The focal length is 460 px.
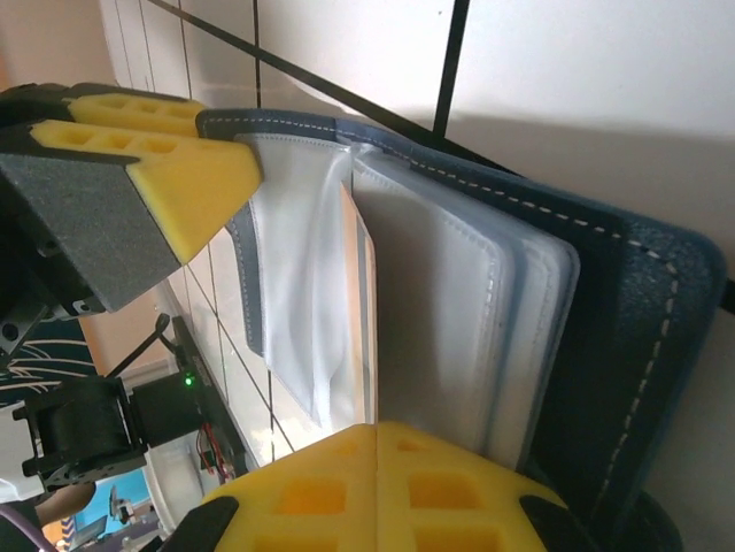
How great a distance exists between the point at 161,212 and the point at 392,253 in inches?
2.97

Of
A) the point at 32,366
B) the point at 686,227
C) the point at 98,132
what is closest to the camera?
the point at 686,227

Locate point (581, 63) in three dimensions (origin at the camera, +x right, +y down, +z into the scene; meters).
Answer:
(0.032, -0.032, 0.067)

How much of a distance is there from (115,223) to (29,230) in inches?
1.16

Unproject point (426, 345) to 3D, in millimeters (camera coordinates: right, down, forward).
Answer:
(12, 13, 92)

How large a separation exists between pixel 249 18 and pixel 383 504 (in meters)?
0.165

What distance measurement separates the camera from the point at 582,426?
0.075 metres

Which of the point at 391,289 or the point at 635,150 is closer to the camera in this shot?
the point at 635,150

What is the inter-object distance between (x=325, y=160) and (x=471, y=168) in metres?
0.054

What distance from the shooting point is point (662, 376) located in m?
0.063

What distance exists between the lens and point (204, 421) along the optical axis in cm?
44.8

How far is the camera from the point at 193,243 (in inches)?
5.62

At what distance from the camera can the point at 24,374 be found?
67.3cm

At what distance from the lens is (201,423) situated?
0.452 meters

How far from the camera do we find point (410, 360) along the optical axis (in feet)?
0.320

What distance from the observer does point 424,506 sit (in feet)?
0.226

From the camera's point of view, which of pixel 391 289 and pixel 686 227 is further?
pixel 391 289

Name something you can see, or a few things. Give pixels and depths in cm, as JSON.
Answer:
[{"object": "folding wallet", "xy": [626, 345], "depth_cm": 6.6}]
